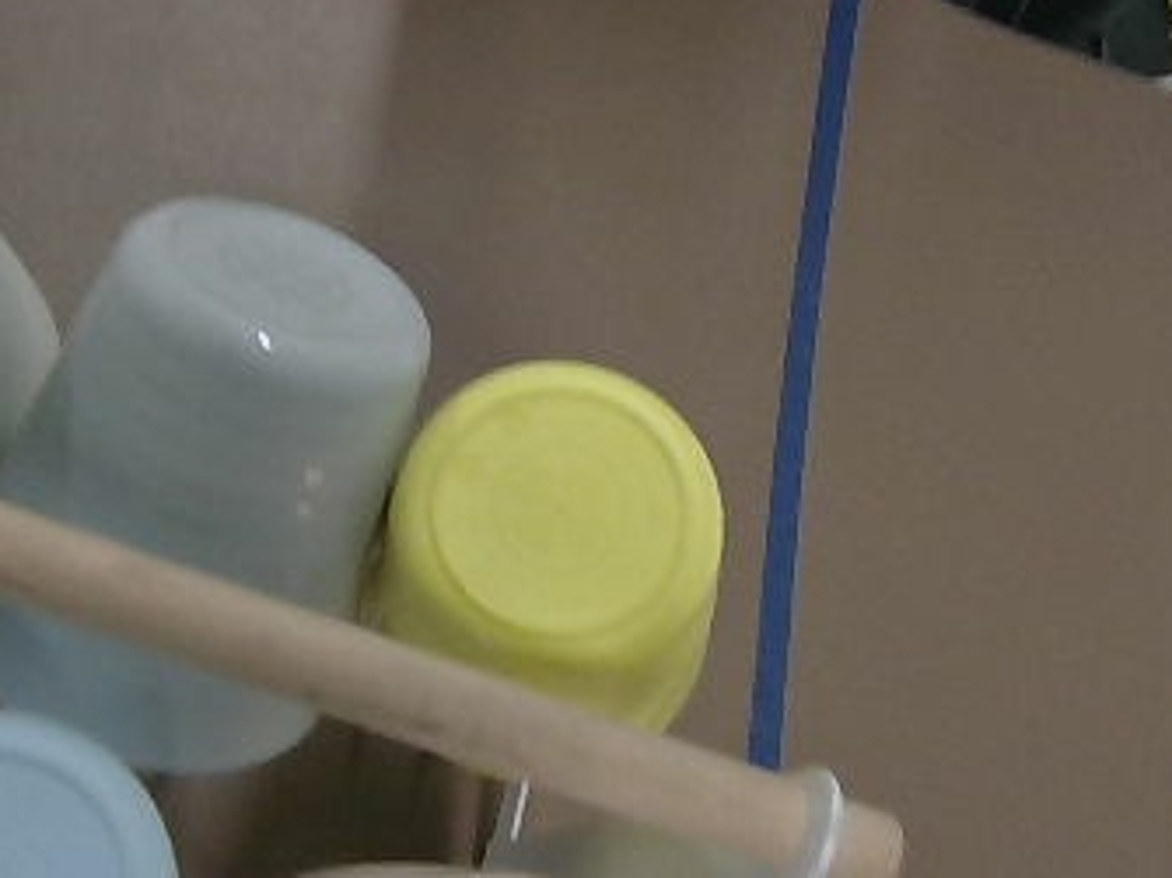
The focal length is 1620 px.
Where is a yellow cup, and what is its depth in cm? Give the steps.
Pixel: (558, 522)
Edges: (400, 469), (714, 579)
Size in the image = sqrt((714 - 400)**2 + (579 - 469)**2) = 333 px
Physical size ~ 5.6 cm
Depth = focal length * physical size / size in the image = 1620 * 5.6 / 333 = 27.2 cm
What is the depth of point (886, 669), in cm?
46.7
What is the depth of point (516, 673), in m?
0.267
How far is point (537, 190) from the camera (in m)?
0.484
